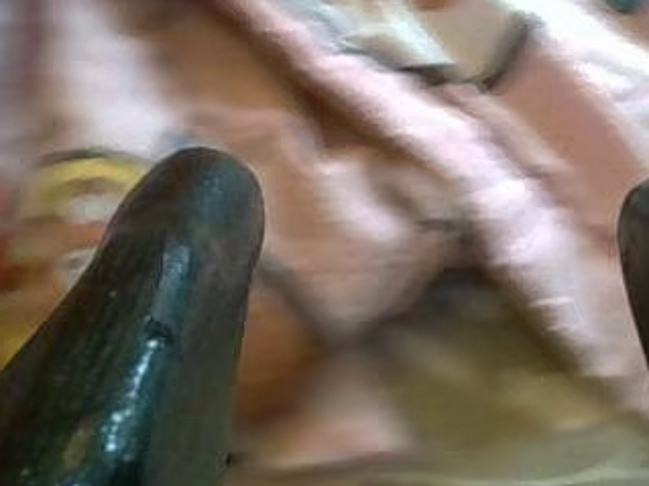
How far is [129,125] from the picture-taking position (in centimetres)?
27.9

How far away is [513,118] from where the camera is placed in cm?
33.7

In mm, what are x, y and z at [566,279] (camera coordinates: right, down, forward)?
(92, 14, 309)

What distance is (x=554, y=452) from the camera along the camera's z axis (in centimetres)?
30.5

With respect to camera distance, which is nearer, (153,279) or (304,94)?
(153,279)

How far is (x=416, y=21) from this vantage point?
348 mm

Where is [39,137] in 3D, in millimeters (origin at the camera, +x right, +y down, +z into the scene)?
(-92, -35, 268)

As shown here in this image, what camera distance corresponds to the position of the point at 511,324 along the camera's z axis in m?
0.323

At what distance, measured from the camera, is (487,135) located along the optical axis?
1.065ft

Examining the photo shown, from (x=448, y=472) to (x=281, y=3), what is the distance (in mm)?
189

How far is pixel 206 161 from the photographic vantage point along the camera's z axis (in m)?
0.100

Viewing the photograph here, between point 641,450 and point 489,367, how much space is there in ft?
0.207

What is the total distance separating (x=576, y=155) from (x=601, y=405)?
0.101 m

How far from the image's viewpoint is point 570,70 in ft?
1.133

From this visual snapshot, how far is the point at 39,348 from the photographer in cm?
6.6

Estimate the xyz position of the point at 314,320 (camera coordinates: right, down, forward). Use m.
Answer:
(-0.003, 0.025, 0.274)

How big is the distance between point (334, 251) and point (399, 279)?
27mm

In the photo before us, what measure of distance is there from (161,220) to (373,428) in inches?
9.09

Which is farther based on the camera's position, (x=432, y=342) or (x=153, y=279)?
(x=432, y=342)

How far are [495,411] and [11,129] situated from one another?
200 millimetres
